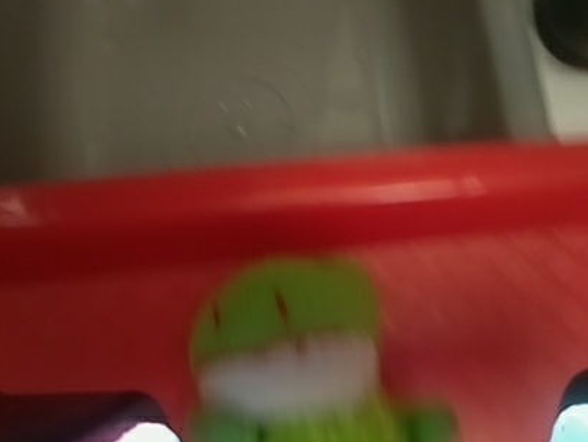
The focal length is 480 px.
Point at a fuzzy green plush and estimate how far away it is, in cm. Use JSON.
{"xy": [303, 432], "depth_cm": 7.6}
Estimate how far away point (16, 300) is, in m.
0.11
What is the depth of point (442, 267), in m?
0.11
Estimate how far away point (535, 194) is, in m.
0.11
